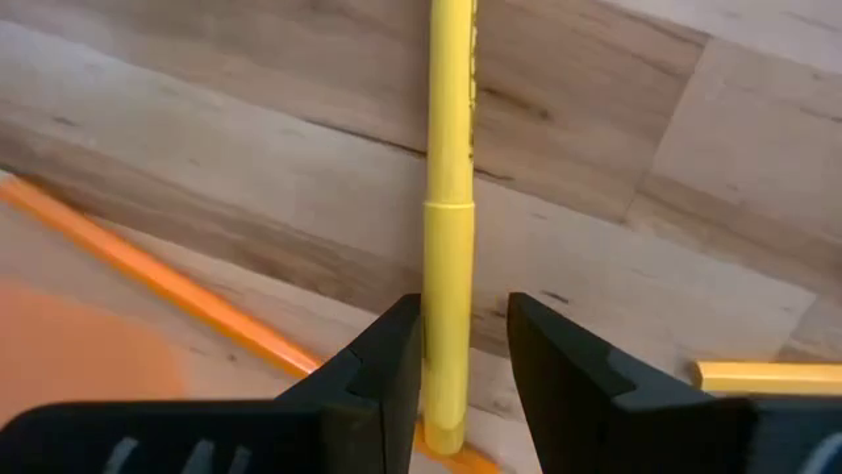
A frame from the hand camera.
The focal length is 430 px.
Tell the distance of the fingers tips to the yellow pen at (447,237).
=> Roughly 2.3cm.
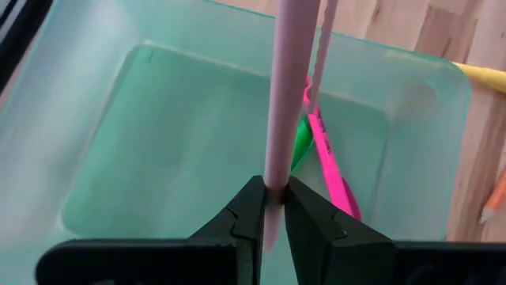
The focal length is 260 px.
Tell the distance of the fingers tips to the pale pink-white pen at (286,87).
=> Roughly 5.0cm.
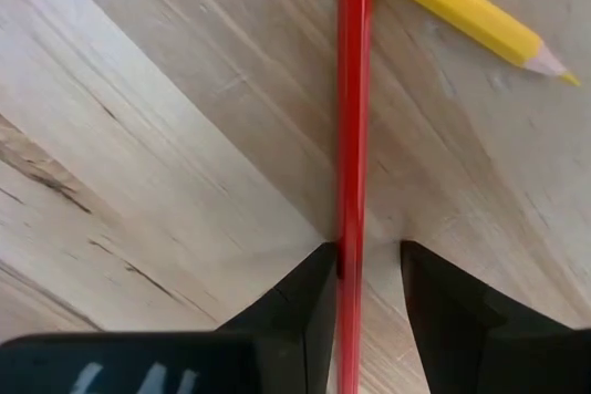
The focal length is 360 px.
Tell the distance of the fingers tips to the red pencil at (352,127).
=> Roughly 4.1cm.
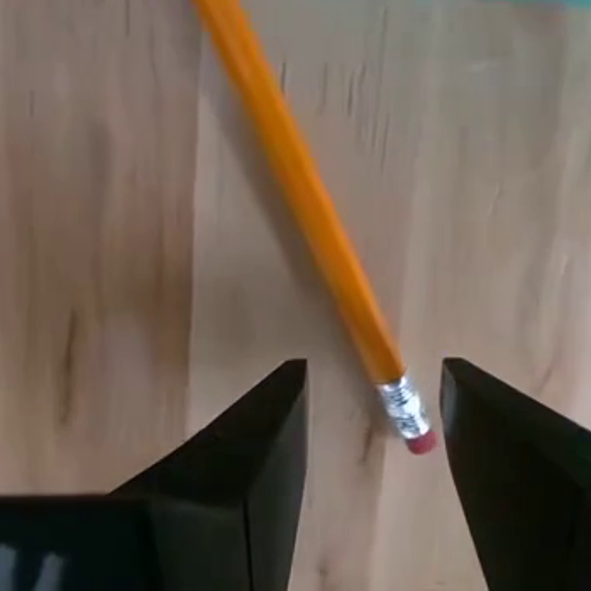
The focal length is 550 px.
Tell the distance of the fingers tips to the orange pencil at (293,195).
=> Roughly 4.1cm.
